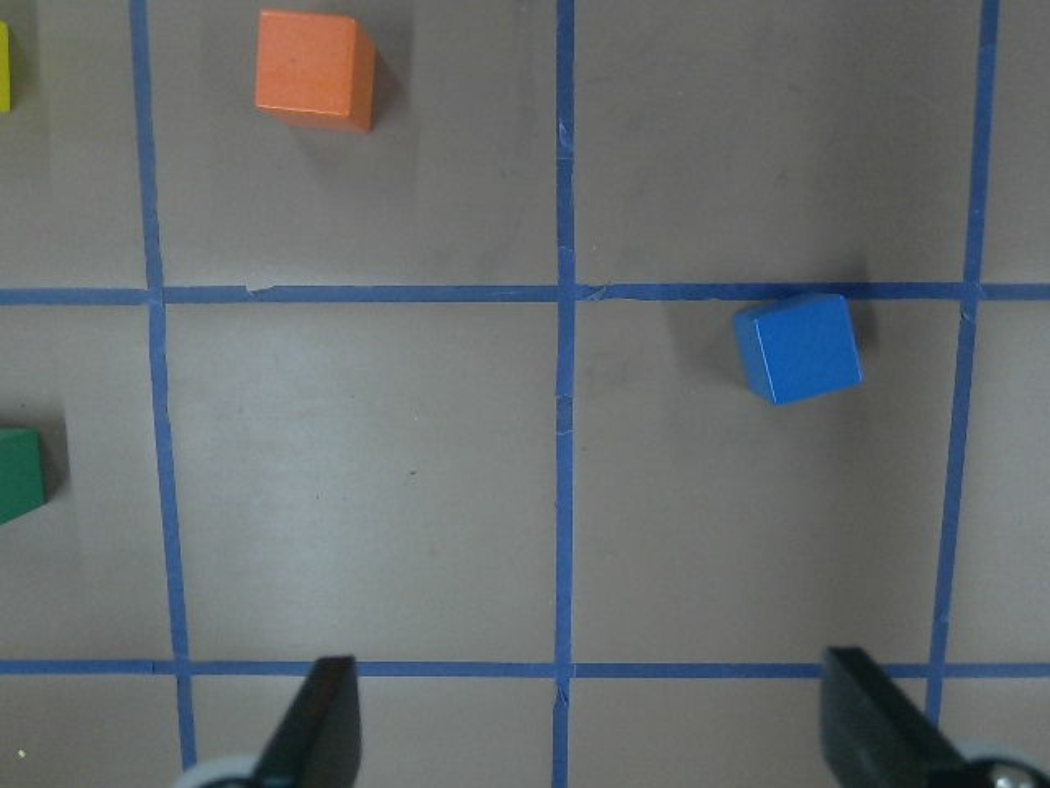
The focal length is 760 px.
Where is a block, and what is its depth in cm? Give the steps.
Pixel: (796, 343)
Endpoints: (743, 361), (853, 335)
Size in the image = √((853 − 743)² + (361 − 335)²) = 113 px
Real size ≈ 5.9 cm
Depth = focal length × real size ÷ size in the image = 760 × 5.9 ÷ 113 = 39.7 cm
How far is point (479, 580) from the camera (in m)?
0.481
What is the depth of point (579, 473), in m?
0.470
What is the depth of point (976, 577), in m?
0.477
